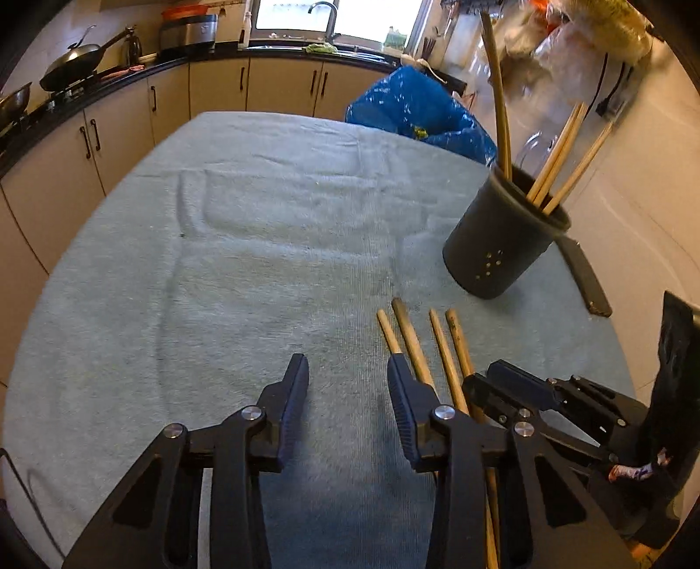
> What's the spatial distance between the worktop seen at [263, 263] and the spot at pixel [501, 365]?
18.1 cm
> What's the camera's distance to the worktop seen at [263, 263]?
18.8 cm
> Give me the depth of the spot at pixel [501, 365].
15.3 cm
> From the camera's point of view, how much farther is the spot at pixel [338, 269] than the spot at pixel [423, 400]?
11.7 cm
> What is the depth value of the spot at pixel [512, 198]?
15.2 cm
